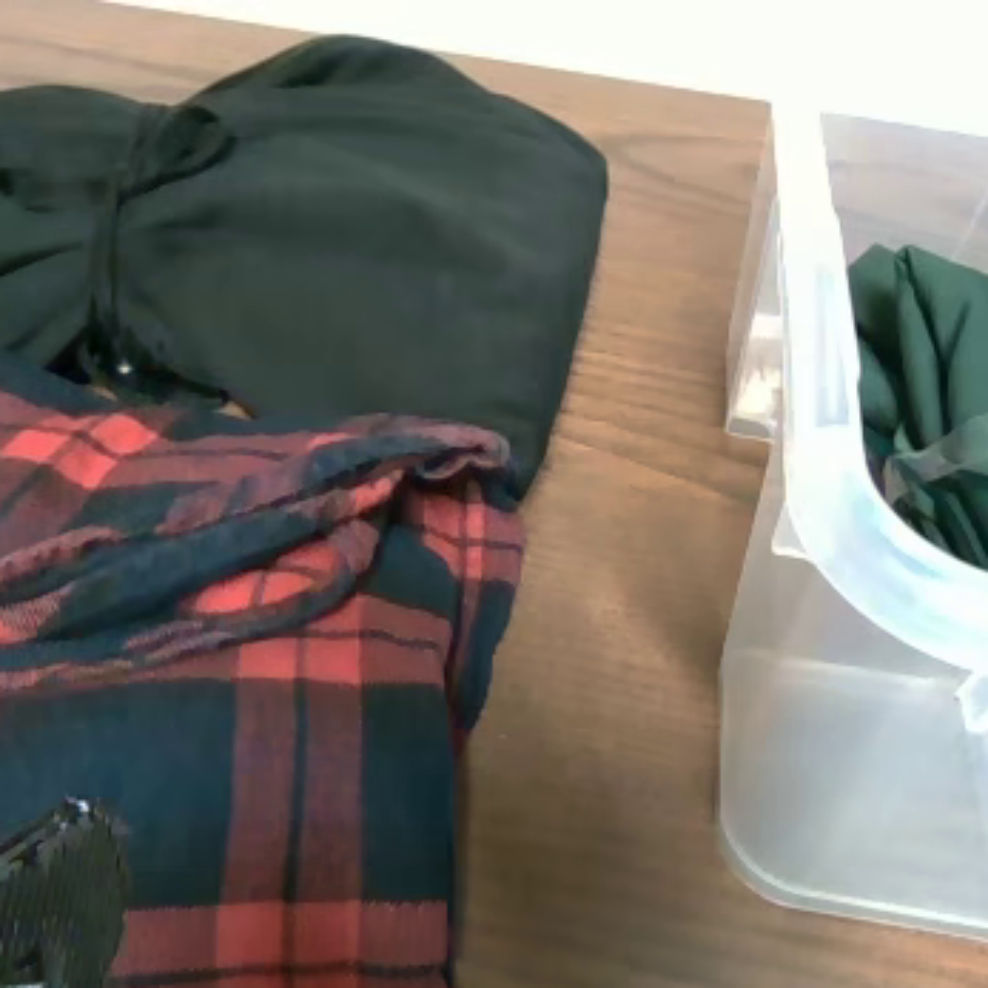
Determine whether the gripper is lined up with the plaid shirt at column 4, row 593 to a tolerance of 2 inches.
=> No
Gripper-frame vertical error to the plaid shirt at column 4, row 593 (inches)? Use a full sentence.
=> The up/down offset of the plaid shirt at column 4, row 593 from the tool axis, in gripper coordinates, is 1.5 inches down.
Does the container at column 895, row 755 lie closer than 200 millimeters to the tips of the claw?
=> Yes
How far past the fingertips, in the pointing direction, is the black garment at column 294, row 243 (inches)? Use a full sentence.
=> Along the gripper's pointing direction, the black garment at column 294, row 243 lies ahead of the fingertips by 10.0 inches.
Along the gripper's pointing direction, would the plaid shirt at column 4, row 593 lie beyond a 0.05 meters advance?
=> Yes
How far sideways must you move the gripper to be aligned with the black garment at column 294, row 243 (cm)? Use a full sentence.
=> The left/right displacement of the black garment at column 294, row 243 relative to the tool tip is 8.6 centimeters to the left.
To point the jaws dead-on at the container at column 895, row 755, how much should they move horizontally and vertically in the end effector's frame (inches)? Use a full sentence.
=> Aligning the claw with the container at column 895, row 755 in the gripper frame takes 2.6 inches to the right and 1.7 inches down.
